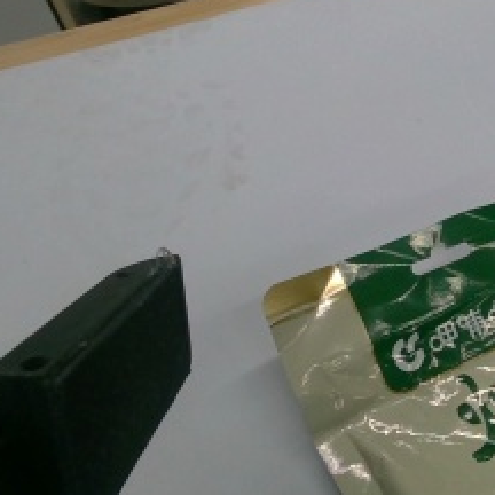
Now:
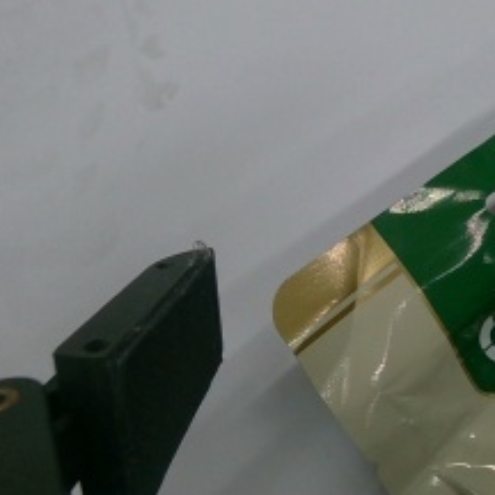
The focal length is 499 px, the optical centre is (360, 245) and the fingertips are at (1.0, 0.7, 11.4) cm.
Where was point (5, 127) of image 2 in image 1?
[134, 187]
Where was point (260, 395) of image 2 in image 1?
[247, 372]
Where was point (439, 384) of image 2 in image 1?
[358, 372]
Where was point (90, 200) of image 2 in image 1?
[174, 237]
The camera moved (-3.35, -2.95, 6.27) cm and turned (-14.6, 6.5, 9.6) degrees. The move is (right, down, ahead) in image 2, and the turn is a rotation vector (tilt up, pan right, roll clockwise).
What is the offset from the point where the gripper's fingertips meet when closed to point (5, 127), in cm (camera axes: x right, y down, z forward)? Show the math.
Same point in image 1: (134, 187)
Lens distortion: small, but there's too little parallax to triangulate reliably
Estimated depth ≈ 15.9 cm
Right of the camera = (x − centre x) × depth ÷ focal length = (5 − 360) × 15.9 ÷ 499 = -11.3 cm
Down from the camera = (y − centre y) × depth ÷ focal length = (127 − 245) × 15.9 ÷ 499 = -3.8 cm
Offset = (right, down, depth) − fingertips = (-11.3, -3.8, 15.9) − (1.0, 0.7, 11.4) = (-12.3, -4.5, 4.5) cm
Between the fingers? no
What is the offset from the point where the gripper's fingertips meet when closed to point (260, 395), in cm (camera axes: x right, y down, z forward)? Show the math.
Same point in image 1: (247, 372)
Lens distortion: small
Without the rotation = (247, 372) rotated by (14.6, -6.5, -9.6) degrees = (203, 266)
Parallax in y = 266 − 395 = -129 px
Pixels from centre = 266 − 245 = 21 px
Depth = (focal length × move down − pixels from centre × move ahead) ÷ parallax = (499 × (-2.95) − 21 × 6.27) ÷ (-129) = (-1472.05 − 131.67) ÷ (-129) = -1603.72 ÷ (-129) = 12.4 cm
Right of the camera = (x − centre x) × depth ÷ focal length = (260 − 360) × 12.4 ÷ 499 = -2.5 cm
Down from the camera = (y − centre y) × depth ÷ focal length = (395 − 245) × 12.4 ÷ 499 = 3.7 cm
Offset = (right, down, depth) − fingertips = (-2.5, 3.7, 12.4) − (1.0, 0.7, 11.4) = (-3.5, 3.0, 1.0) cm
Between the fingers? no
